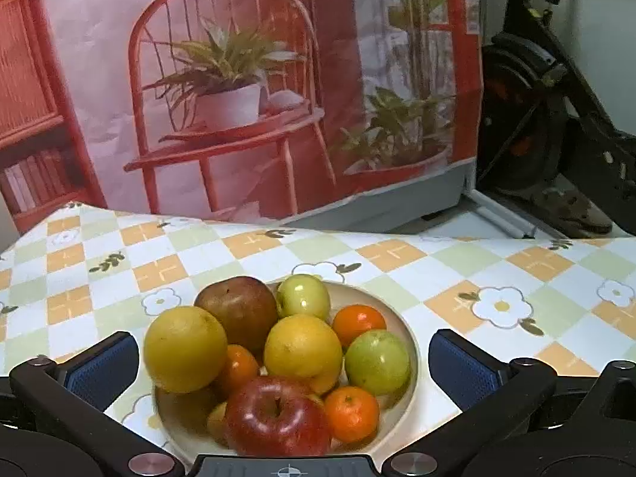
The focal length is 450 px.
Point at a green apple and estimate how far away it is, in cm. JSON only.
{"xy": [375, 360], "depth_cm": 28.1}
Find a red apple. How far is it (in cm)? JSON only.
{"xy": [272, 416], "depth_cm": 23.7}
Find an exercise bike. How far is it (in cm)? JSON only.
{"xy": [531, 138], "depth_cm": 112.4}
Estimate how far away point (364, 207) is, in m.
1.186
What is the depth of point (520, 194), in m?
1.256
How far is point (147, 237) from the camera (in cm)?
55.9
